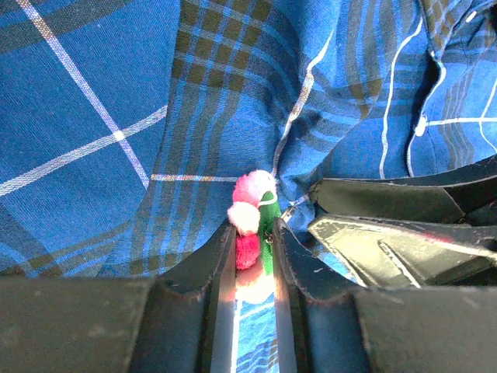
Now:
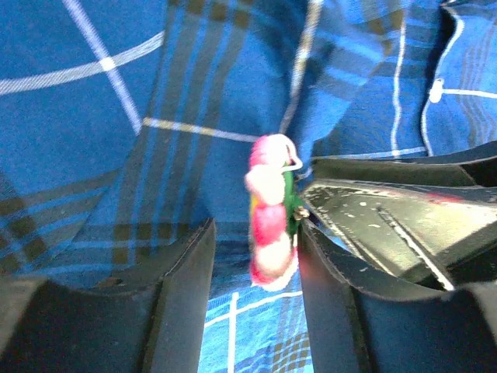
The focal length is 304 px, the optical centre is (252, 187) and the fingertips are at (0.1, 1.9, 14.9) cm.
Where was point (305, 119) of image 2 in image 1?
[289, 161]
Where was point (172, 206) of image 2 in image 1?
[178, 240]
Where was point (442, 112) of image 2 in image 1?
[425, 144]
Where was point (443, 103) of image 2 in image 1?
[427, 135]
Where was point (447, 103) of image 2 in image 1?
[431, 135]
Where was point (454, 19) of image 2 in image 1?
[439, 67]
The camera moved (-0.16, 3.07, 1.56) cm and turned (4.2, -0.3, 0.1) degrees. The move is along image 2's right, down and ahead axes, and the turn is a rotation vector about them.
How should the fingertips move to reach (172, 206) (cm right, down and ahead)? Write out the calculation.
Match in image 1: (178, 240)
Lens distortion: small
Corrected for the turn = (178, 240) rotated by (-4.2, 0.3, -0.1) degrees = (179, 263)
Disparity in y = 263 − 206 = 57 px
Pixels from centre = 263 − 187 = 76 px
Depth = (focal length × move down − pixels from centre × move ahead) / disparity = (304 × 3.07 − 76 × 1.56) / 57 = (933.28 − 118.56) / 57 = 814.72 / 57 = 14.3 cm
Right of the camera = (x − centre x) × depth / focal length = (172 − 252) × 14.3 / 304 = -3.8 cm
Down from the camera = (y − centre y) × depth / focal length = (206 − 187) × 14.3 / 304 = 0.9 cm
From the fingertips = (right, down, depth) − fingertips = (-3.8, 0.9, 14.3) − (0.1, 1.9, 14.9) = (-3.9, -1.0, -0.6) cm
If I closed now, would that point be between the fingertips? maybe
